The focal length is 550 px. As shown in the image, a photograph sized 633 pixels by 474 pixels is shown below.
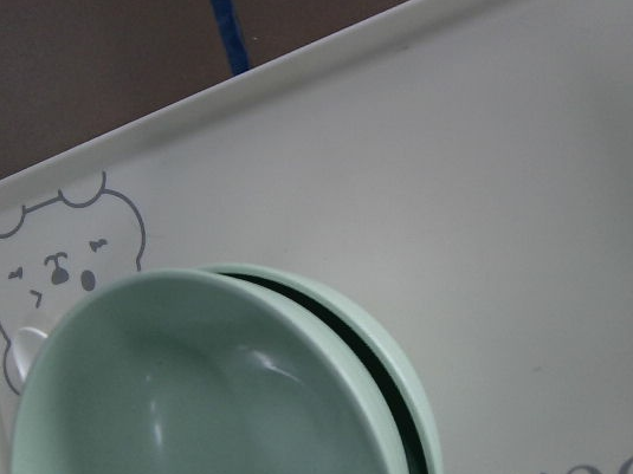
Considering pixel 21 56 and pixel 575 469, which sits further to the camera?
pixel 21 56

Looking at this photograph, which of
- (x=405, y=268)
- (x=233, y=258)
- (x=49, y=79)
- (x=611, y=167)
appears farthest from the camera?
(x=49, y=79)

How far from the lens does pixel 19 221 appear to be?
0.952 feet

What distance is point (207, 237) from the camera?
0.817 feet

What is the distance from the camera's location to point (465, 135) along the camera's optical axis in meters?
0.21

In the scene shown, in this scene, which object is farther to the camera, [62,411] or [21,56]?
[21,56]

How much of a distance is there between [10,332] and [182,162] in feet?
0.44

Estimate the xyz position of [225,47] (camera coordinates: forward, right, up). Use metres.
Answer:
(0.247, -0.041, 0.086)

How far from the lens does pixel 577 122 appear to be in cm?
19.2

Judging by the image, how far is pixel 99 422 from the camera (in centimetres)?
19.6

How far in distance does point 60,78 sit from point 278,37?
12.2 cm

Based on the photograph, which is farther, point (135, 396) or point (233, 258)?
point (233, 258)

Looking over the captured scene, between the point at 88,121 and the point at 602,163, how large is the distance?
0.23 metres

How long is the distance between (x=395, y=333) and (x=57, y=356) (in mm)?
121

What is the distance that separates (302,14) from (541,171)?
119mm

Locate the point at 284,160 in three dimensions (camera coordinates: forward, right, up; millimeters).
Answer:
(234, -14, 33)

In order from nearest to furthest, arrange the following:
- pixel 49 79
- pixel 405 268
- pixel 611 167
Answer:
pixel 611 167, pixel 405 268, pixel 49 79

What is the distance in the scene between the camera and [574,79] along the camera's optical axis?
0.19 meters

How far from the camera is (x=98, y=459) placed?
19.7 centimetres

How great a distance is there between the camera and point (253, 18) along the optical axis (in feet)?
0.79

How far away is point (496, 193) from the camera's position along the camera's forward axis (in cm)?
20.3

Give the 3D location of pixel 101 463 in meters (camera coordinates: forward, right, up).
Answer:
(0.197, -0.075, -0.080)

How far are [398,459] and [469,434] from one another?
1.97 inches
